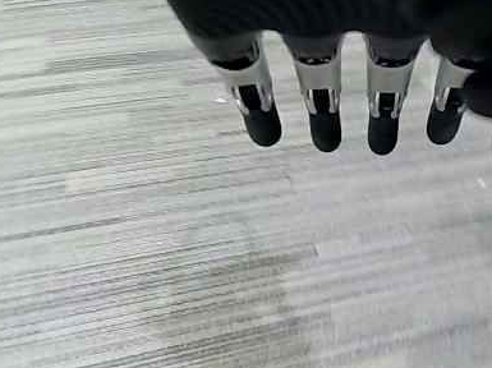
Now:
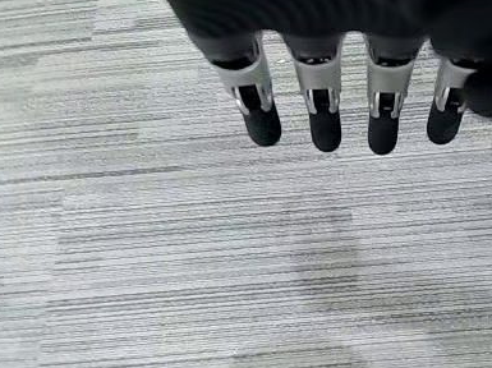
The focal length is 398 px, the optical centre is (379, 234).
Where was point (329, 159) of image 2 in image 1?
[285, 195]
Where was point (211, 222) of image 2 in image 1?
[166, 275]
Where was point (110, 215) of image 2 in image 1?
[44, 280]
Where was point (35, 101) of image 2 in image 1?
out of view
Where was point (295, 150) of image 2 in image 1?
[249, 189]
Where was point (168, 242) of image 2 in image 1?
[117, 302]
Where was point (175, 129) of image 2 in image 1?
[110, 178]
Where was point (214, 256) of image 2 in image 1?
[174, 311]
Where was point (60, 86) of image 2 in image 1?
out of view
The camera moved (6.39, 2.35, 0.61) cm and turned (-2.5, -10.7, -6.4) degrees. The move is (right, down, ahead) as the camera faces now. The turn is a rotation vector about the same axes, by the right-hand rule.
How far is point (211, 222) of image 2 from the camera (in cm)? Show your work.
In image 1: (166, 275)
Lens distortion: small
With the camera's turn undone = (166, 275) rotated by (2.5, 10.7, 6.4) degrees = (252, 237)
Parallax in x = 252 - 211 = 41 px
Pixels from centre = 252 - 379 = -127 px
Depth = (focal length * move right - pixels from centre * move ahead) / parallax = (398 * 6.39 - (-127) * 0.61) / 41 = (2543.22 - (-77.47)) / 41 = 2620.69 / 41 = 63.9 cm
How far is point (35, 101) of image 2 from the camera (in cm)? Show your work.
In image 1: out of view, so can't triangulate
Depth ~ 70.5 cm
